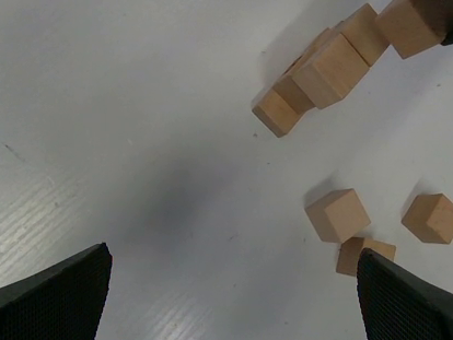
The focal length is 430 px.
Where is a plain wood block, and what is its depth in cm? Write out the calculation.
Position in the image: (333, 70)
Edges: (307, 97), (355, 49)
Apparent size = √((355 − 307)² + (97 − 49)²) = 68 px
Real size ≈ 4.1 cm
Depth = focal length × real size / apparent size = 430 × 4.1 / 68 = 25.9 cm
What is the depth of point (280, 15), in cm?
33.0
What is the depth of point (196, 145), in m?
0.304
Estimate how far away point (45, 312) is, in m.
0.103
